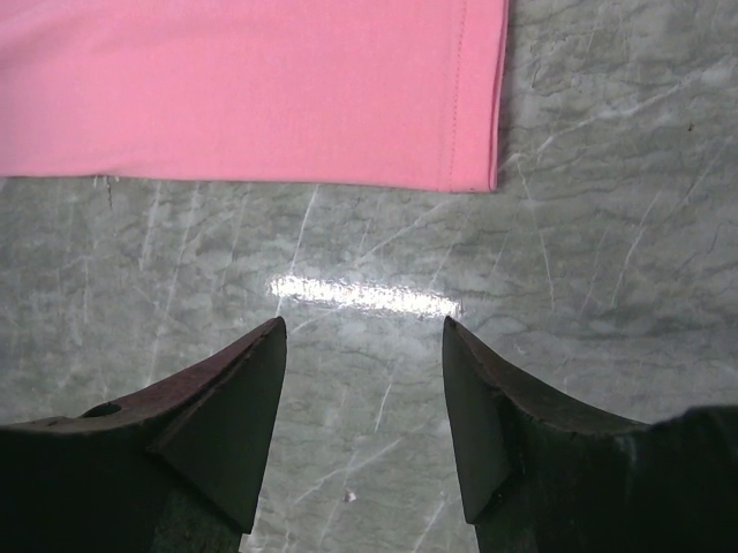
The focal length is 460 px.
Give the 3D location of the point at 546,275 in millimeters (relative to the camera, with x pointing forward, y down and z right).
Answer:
(197, 1, 73)

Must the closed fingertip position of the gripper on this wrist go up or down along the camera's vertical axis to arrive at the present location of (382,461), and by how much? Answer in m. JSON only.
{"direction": "down", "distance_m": 0.085}

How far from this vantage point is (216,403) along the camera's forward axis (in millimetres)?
87

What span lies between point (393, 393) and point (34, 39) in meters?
0.316

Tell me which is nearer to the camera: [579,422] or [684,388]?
[579,422]

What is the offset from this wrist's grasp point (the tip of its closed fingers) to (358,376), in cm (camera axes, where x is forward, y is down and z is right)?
(9.7, 3.7, -0.6)

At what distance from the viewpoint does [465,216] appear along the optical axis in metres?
0.206

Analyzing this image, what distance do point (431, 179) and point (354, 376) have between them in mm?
113

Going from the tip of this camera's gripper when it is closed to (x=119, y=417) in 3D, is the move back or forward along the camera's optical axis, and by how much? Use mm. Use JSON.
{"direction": "back", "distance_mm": 80}

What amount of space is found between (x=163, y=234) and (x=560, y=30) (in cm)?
24.3

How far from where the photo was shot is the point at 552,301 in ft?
0.650

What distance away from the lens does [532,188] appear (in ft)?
0.632

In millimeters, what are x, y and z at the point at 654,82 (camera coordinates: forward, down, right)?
(168, -72, 104)

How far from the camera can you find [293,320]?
25.6 cm

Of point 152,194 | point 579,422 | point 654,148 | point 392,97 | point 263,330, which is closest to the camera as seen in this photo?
point 579,422

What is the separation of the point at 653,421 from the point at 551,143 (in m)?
0.126

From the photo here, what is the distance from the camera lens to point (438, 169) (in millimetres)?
202

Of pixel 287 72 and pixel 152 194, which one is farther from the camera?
pixel 152 194

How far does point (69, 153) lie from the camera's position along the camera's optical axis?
0.295 meters

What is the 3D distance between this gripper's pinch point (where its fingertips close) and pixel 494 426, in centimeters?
7.5

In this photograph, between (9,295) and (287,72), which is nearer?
(287,72)

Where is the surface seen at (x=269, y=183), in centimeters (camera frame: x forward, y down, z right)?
(24.4, -4.9, -5.9)

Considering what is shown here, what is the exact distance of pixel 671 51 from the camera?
0.540ft

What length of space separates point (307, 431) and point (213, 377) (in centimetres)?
18.8

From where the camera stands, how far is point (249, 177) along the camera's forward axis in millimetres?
246

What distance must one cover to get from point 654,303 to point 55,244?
0.377m

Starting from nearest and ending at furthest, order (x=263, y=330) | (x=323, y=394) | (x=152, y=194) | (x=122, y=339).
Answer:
(x=263, y=330)
(x=323, y=394)
(x=152, y=194)
(x=122, y=339)
